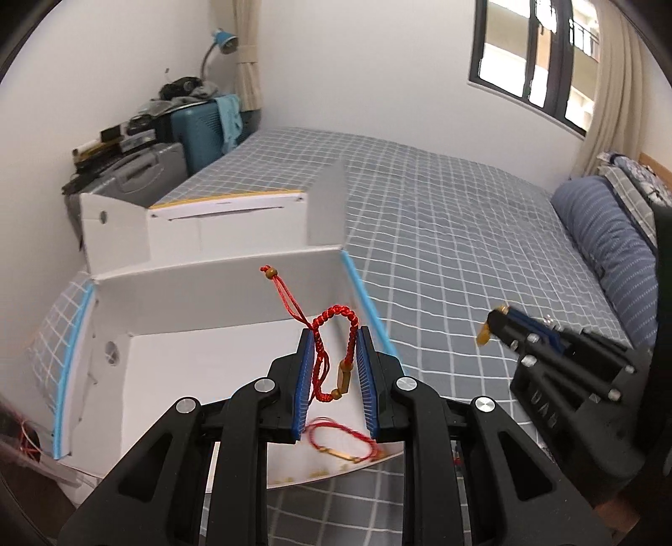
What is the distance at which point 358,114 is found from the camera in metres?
1.027

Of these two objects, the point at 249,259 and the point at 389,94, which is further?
the point at 389,94

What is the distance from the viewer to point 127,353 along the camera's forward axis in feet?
0.912

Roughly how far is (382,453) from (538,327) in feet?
0.709

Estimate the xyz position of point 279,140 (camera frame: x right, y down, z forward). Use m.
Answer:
(-0.245, -0.597, 1.012)

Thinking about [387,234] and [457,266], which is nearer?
[457,266]

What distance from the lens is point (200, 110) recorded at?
745 millimetres

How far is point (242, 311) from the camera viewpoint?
0.335 m

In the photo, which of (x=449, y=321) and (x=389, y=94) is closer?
(x=449, y=321)

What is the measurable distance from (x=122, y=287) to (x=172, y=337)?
4.31 inches

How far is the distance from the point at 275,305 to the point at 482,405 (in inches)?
12.20

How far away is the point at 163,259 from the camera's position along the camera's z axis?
0.444 metres

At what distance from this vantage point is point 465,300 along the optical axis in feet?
1.438

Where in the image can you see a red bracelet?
(332, 349)

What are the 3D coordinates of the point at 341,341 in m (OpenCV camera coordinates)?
(0.010, 0.091, 0.353)

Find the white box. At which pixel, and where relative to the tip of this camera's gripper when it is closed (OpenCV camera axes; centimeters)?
(219, 294), offset (-14.5, -1.2, 17.2)

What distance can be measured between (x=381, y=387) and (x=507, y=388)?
35.1 centimetres

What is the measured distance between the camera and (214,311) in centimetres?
32.0

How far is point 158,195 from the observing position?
0.708m
